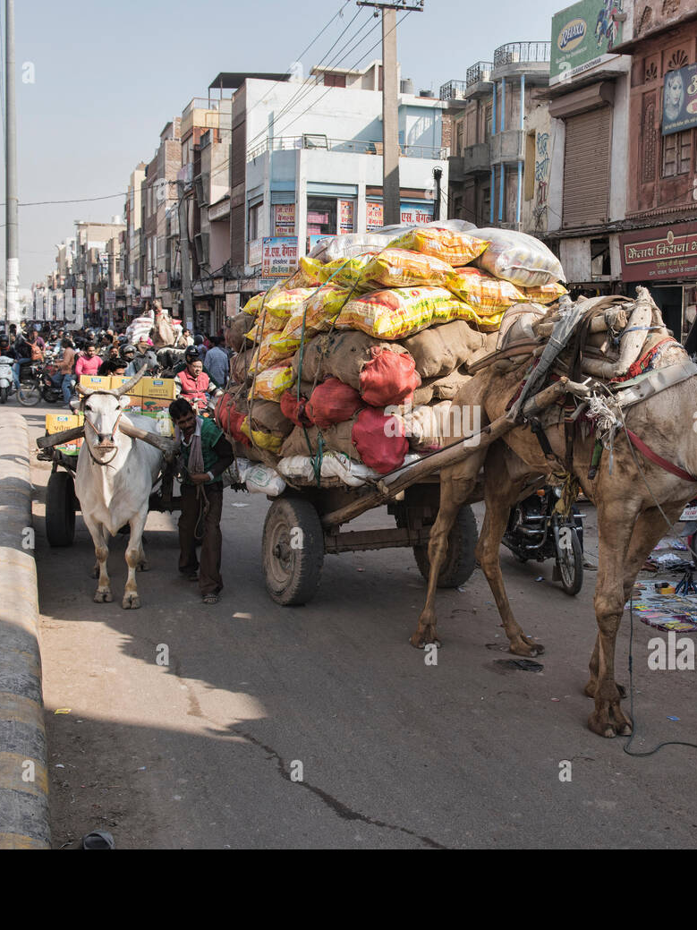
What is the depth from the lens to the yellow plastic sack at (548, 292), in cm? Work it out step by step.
Edge pixels: (526, 298), (567, 290)
Physical size across the view ~ 34.9 cm
Size in pixels = sqrt((567 - 526)**2 + (298 - 290)**2) = 42 px
Focal length ~ 930 px
Distance = focal length * physical size / size in pixels = 930 * 34.9 / 42 = 772.8 cm
